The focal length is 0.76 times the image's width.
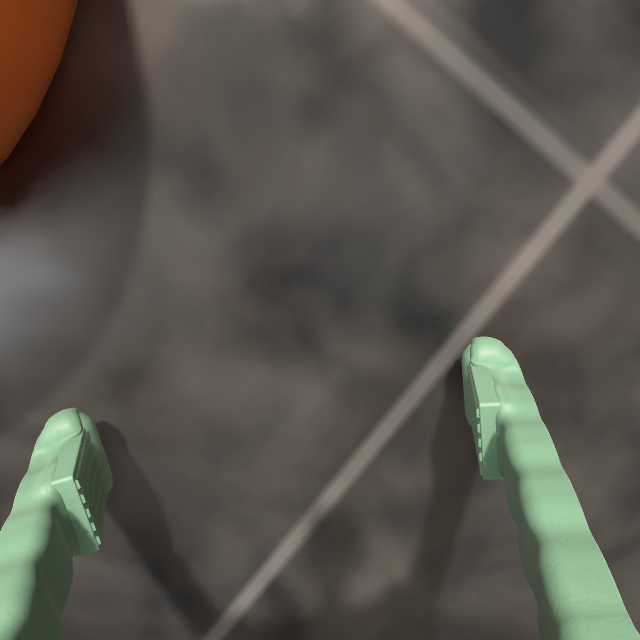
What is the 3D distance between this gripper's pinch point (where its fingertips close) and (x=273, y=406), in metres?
0.016

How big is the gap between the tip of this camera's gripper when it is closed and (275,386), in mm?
15

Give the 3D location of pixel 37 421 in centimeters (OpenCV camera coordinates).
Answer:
(-10.5, 3.8, 18.3)

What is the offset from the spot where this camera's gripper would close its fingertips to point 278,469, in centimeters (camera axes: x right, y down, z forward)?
(-0.4, 2.7, 2.3)

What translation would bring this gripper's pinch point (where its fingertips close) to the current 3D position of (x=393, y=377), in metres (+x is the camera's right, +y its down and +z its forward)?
(0.040, -0.010, 0.015)

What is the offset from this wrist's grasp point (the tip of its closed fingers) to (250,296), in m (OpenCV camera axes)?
(-0.012, -0.041, 0.001)

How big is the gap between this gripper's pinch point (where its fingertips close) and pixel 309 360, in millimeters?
22

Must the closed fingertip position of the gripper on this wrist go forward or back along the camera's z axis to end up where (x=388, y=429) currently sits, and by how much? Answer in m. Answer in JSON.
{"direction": "forward", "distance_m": 0.022}

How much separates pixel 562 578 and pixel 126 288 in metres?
0.149

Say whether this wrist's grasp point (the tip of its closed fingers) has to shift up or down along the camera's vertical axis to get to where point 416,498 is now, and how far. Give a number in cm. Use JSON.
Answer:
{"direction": "down", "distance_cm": 4.2}

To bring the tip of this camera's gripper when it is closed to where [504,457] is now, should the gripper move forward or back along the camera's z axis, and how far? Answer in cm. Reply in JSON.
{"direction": "back", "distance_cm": 5.1}

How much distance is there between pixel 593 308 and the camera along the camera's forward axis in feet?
0.611

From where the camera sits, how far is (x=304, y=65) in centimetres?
15.4

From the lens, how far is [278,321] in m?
0.178

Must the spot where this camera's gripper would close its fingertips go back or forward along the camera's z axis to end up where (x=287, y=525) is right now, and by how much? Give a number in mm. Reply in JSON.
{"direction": "forward", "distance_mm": 31}

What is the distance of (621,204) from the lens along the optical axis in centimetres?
17.5

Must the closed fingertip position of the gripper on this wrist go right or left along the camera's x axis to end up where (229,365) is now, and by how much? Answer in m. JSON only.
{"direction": "left", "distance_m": 0.021}

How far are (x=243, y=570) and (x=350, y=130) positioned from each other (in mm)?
181

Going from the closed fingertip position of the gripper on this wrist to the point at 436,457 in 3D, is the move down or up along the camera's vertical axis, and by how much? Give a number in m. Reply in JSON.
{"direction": "down", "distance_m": 0.023}

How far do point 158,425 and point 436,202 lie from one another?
13.0 cm
